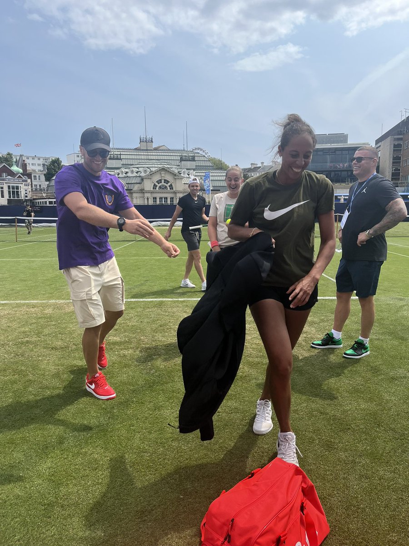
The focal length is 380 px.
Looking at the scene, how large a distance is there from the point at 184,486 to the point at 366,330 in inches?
115

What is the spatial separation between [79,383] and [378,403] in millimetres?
2870

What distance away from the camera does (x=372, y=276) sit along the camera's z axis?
430 centimetres

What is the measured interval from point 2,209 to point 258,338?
41.7 meters

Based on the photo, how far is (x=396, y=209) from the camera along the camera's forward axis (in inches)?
160

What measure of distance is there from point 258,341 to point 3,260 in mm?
10783

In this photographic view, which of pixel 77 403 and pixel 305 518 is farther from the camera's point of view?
pixel 77 403

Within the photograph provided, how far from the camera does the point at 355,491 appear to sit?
2344 mm

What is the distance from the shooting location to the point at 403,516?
7.04 feet

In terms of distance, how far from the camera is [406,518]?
2137 millimetres

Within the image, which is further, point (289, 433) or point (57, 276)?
point (57, 276)

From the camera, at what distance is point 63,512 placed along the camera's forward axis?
2197 millimetres

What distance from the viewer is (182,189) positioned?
79.0 m

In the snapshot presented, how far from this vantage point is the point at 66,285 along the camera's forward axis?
8.44 m

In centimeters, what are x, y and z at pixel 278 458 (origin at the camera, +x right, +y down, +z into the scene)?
(45, 111, 228)

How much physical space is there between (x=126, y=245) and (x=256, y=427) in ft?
54.6

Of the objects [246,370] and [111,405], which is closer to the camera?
[111,405]

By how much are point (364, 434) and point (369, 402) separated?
1.80 ft

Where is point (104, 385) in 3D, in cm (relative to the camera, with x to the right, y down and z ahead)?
(-95, 106, 360)

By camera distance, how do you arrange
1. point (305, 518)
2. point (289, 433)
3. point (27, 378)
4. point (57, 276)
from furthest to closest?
point (57, 276) → point (27, 378) → point (289, 433) → point (305, 518)

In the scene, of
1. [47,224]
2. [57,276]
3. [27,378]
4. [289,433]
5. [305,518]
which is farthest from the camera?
[47,224]

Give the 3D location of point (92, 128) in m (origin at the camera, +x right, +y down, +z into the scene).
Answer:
(-0.97, -1.25, 3.30)

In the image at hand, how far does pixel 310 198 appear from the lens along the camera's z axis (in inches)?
104
